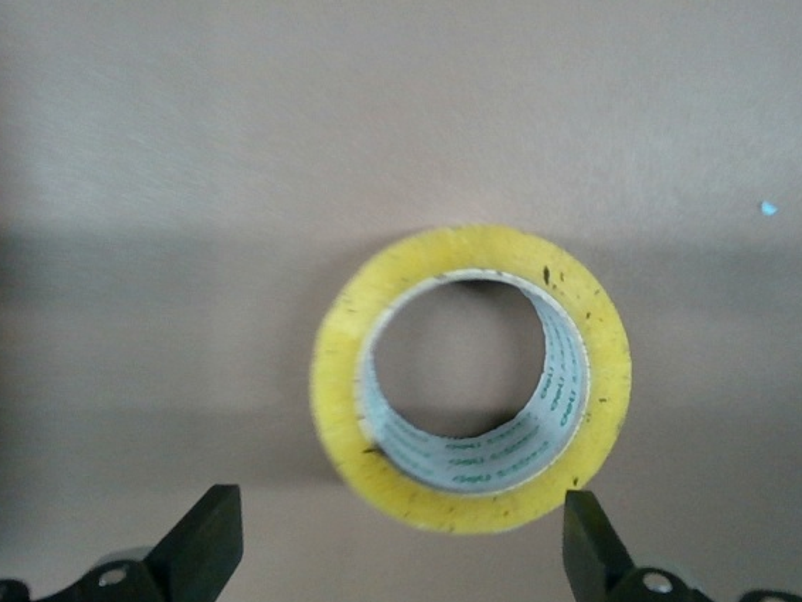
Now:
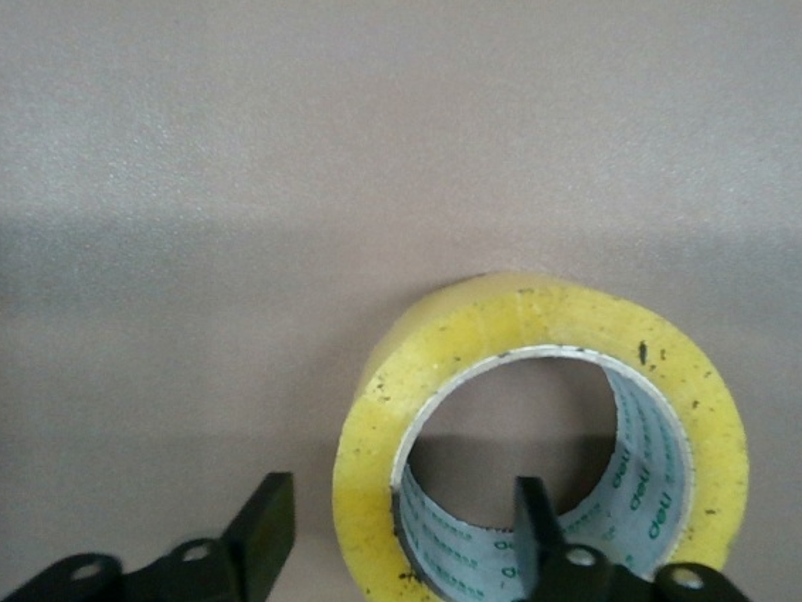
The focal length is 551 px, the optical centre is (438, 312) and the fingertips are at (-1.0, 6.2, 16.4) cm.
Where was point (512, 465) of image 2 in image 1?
[463, 383]
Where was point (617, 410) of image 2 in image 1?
[544, 336]
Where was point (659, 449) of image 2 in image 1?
[568, 357]
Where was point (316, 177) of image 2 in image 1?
[299, 150]
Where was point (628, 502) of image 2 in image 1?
[549, 405]
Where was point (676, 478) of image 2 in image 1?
[578, 376]
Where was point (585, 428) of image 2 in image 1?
[520, 352]
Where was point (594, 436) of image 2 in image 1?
[527, 359]
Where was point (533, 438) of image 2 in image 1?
[480, 362]
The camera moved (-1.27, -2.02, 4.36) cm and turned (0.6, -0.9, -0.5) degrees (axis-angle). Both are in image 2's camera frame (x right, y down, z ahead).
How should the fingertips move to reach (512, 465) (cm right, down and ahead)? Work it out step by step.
In image 1: (463, 383)
Lens distortion: small
Corrected for the turn = (463, 383) rotated by (-0.6, 0.9, 0.5) degrees = (471, 389)
Disparity in y = 389 − 465 = -76 px
Pixels from centre = 389 − 312 = 77 px
Depth = (focal length × move down − pixels from centre × move ahead) ÷ disparity = (551 × (-2.02) − 77 × 4.36) ÷ (-76) = (-1113.02 − 335.72) ÷ (-76) = -1448.74 ÷ (-76) = 19.1 cm
Right of the camera = (x − centre x) × depth ÷ focal length = (512 − 438) × 19.1 ÷ 551 = 2.6 cm
Down from the camera = (y − centre y) × depth ÷ focal length = (465 − 312) × 19.1 ÷ 551 = 5.3 cm
From the fingertips = (right, down, depth) − fingertips = (2.6, 5.3, 19.1) − (-1.0, 6.2, 16.4) = (3.6, -0.9, 2.7) cm
Would the fingertips close on that exact spot? no
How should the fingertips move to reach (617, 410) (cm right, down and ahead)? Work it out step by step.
In image 1: (544, 336)
Lens distortion: small
Corrected for the turn = (544, 336) rotated by (-0.6, 0.9, 0.5) degrees = (553, 343)
Disparity in y = 343 − 410 = -67 px
Pixels from centre = 343 − 312 = 31 px
Depth = (focal length × move down − pixels from centre × move ahead) ÷ disparity = (551 × (-2.02) − 31 × 4.36) ÷ (-67) = (-1113.02 − 135.16) ÷ (-67) = -1248.18 ÷ (-67) = 18.6 cm
Right of the camera = (x − centre x) × depth ÷ focal length = (617 − 438) × 18.6 ÷ 551 = 6.0 cm
Down from the camera = (y − centre y) × depth ÷ focal length = (410 − 312) × 18.6 ÷ 551 = 3.3 cm
From the fingertips = (right, down, depth) − fingertips = (6.0, 3.3, 18.6) − (-1.0, 6.2, 16.4) = (7.0, -2.9, 2.2) cm
Would the fingertips close on that exact spot? no
